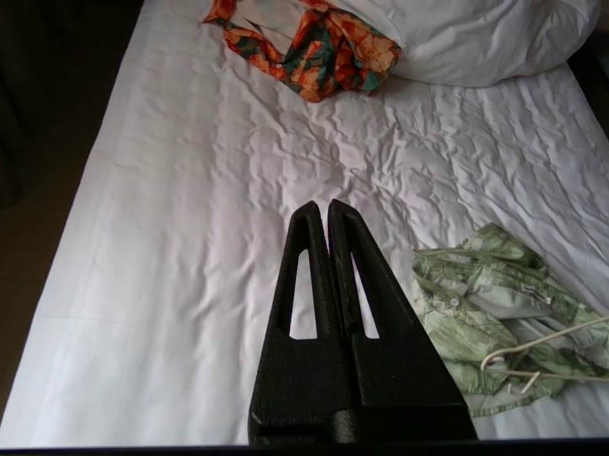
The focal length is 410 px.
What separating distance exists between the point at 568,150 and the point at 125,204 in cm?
96.9

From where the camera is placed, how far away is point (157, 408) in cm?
52.3

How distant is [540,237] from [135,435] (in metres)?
0.78

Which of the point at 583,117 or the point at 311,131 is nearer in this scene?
the point at 311,131

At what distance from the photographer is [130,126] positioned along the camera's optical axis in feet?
2.50

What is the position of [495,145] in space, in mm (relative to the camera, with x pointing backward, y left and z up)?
(-942, -430, 186)

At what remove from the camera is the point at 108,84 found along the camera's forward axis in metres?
1.62

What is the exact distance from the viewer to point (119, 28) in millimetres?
1810

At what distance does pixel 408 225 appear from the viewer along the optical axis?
778 mm

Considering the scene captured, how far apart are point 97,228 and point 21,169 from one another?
0.95m

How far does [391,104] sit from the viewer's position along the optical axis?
37.81 inches

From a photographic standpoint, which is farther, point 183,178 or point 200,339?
point 183,178

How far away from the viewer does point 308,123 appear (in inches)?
34.39

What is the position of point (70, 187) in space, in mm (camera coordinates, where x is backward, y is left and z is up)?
(-1333, 785, 135)

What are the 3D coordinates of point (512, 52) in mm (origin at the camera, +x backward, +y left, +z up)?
(-992, -491, 416)

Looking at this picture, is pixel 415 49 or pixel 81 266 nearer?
pixel 81 266

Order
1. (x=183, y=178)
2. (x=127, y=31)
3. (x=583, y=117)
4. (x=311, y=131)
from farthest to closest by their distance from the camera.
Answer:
(x=127, y=31)
(x=583, y=117)
(x=311, y=131)
(x=183, y=178)

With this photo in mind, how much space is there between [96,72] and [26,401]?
4.958 feet

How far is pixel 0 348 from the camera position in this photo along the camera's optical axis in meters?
1.03

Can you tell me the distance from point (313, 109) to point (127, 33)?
1363 millimetres

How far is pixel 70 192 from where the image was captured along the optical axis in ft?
4.34

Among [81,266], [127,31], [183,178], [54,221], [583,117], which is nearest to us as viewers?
[81,266]

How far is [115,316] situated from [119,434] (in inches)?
6.17
